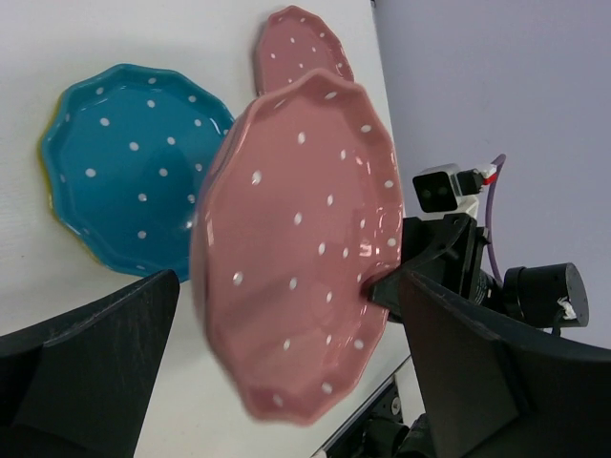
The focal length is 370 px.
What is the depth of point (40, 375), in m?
0.072
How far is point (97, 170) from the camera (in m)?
0.300
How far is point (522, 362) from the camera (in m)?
0.068
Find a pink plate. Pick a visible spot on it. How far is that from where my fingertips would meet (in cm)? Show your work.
Where the fingertips would meet: at (287, 277), depth ≈ 14.9 cm
Pink plate: at (300, 212), depth ≈ 20.1 cm
Ahead = object depth - fingertip depth = 20.1 - 14.9 = 5.2 cm
Right of the fingertips ≈ 0.5 cm
Down from the fingertips ≈ -2.9 cm
Total distance = sqrt(ahead^2 + right^2 + down^2) = sqrt(5.2^2 + 0.5^2 + (-2.9)^2) = 6.0 cm
